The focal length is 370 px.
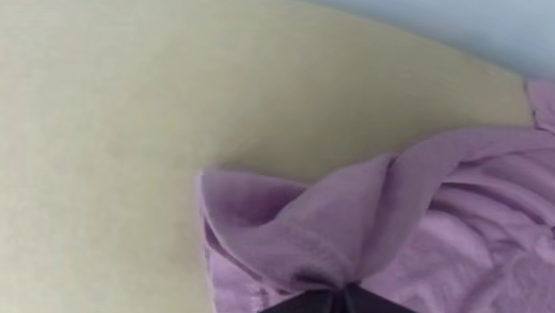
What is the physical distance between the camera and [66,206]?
0.144 m

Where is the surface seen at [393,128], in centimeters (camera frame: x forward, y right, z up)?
(23.7, 7.7, 1.9)

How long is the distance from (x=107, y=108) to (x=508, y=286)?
27.3 centimetres

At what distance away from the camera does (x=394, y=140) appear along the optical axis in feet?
0.760

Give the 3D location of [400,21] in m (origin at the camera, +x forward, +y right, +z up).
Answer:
(0.436, 0.153, 0.178)

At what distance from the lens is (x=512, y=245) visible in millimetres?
230

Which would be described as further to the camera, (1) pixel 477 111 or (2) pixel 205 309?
(1) pixel 477 111

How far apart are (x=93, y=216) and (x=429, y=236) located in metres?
0.185

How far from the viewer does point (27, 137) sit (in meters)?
0.151

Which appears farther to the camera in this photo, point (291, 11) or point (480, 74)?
point (480, 74)

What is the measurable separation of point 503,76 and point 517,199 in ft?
0.579

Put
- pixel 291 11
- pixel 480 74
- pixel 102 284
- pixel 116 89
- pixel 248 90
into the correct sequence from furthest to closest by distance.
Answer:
pixel 480 74 > pixel 291 11 > pixel 248 90 > pixel 116 89 > pixel 102 284

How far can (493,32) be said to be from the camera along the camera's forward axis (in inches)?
17.94

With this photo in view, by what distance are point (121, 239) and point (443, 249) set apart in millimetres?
180

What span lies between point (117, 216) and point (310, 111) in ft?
0.403

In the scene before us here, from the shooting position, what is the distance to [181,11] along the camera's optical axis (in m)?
0.221

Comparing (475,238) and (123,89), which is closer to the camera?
(123,89)

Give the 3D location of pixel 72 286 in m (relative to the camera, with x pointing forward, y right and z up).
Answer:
(0.130, -0.088, -0.050)

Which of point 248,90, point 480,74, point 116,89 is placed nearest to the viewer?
point 116,89

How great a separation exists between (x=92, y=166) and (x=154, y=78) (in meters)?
0.060

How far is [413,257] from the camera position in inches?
7.60

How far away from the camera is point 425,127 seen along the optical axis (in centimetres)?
25.0

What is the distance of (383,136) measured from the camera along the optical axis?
230 mm
